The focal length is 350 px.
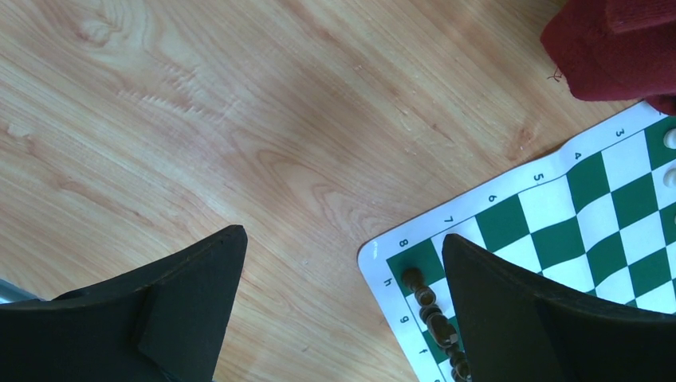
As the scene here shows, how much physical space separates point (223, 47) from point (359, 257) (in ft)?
0.540

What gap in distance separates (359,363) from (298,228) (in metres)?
0.127

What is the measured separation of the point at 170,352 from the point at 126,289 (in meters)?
0.022

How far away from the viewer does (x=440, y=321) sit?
248 mm

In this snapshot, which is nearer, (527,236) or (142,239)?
(142,239)

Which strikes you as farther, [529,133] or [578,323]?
[529,133]

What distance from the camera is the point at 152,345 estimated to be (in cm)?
8.0

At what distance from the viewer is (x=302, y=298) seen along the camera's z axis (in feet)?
0.836

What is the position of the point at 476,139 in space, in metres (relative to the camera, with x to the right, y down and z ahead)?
(0.093, -0.039, 0.243)

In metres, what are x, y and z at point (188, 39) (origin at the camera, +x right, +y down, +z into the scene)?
(-0.091, -0.091, 0.200)

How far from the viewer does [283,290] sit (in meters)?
0.251

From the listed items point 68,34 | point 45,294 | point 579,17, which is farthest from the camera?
point 45,294

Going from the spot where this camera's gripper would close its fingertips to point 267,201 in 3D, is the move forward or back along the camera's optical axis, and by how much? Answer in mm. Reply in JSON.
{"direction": "forward", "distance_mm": 83}

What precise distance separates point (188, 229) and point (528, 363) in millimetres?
211

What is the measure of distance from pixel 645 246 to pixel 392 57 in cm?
26.9

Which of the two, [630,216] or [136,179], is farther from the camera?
[630,216]

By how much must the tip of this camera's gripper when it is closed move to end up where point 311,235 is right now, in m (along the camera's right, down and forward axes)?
(-0.022, 0.011, 0.094)

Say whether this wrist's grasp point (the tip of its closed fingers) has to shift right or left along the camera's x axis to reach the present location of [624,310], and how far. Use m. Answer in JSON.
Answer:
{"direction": "right", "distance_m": 0.060}

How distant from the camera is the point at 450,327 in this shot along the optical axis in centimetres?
24.5

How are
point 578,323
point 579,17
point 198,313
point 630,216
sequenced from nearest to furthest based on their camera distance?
point 578,323 < point 198,313 < point 579,17 < point 630,216

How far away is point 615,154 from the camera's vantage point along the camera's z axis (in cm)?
26.1

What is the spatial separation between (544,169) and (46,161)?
1.092 ft

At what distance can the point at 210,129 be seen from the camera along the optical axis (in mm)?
215

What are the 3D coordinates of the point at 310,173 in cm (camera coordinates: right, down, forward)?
(-2.3, -1.4, 23.2)

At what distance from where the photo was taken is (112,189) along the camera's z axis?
21.5 cm

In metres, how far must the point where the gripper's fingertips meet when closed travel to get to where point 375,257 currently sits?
0.111

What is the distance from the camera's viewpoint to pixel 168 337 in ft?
0.285
